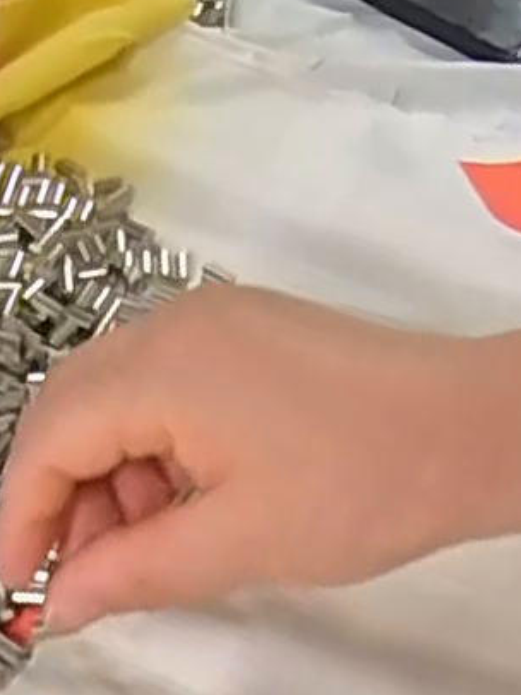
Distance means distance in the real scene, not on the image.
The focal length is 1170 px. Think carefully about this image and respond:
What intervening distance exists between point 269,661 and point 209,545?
0.052 meters

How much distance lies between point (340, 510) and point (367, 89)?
23.0 cm

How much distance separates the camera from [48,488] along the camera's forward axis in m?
0.269

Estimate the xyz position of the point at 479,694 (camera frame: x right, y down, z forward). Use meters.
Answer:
(0.052, 0.081, 0.299)

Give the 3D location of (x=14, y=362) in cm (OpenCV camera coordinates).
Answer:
(-7.2, 0.4, 34.7)

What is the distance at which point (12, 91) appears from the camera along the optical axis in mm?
410

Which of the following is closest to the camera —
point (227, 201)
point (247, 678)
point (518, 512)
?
point (518, 512)

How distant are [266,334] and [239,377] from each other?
13mm

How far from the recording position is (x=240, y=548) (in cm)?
26.2

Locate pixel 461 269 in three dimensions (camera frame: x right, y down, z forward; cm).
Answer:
(6.7, -2.6, 39.3)

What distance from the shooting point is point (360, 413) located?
25.9 cm

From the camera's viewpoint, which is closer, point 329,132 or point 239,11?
point 329,132

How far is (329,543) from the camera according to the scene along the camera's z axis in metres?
0.259

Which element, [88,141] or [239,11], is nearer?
[88,141]

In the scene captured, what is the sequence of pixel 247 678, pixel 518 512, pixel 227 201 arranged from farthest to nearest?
pixel 227 201 > pixel 247 678 > pixel 518 512

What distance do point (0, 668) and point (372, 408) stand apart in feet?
0.388

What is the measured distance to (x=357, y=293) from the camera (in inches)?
15.43

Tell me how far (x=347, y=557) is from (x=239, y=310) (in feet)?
0.190

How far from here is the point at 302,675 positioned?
0.985ft

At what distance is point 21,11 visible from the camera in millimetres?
417

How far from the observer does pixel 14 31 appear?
0.420 m

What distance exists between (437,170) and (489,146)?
25mm

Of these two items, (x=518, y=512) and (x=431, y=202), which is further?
(x=431, y=202)
